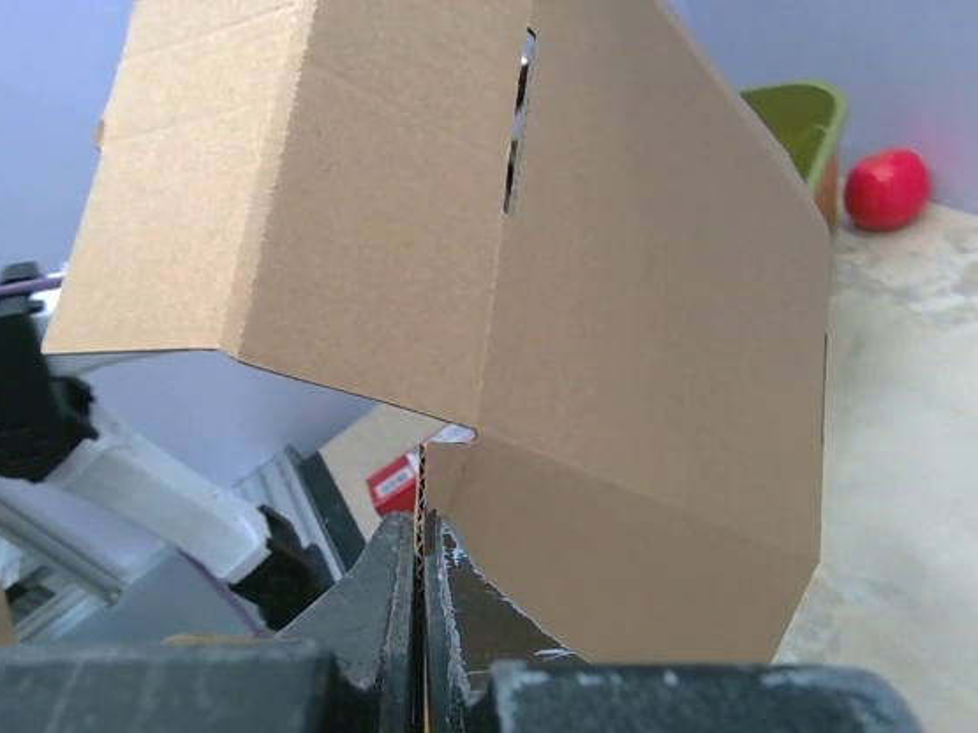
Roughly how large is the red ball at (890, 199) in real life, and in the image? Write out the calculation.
Physical span ≈ 7.7 cm
Opposite edges: (876, 155), (900, 227)
Span in the image = √((900 - 876)² + (227 - 155)²) = 76 px
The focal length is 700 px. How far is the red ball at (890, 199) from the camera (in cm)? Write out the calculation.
Distance = focal length × physical span / span in the image = 700 × 7.7 / 76 = 70.9 cm
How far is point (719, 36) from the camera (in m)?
0.841
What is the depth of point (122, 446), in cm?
52.9
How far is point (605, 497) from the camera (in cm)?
19.0
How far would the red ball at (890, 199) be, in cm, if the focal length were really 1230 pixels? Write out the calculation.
Distance = focal length × physical span / span in the image = 1230 × 7.7 / 76 = 124.6 cm
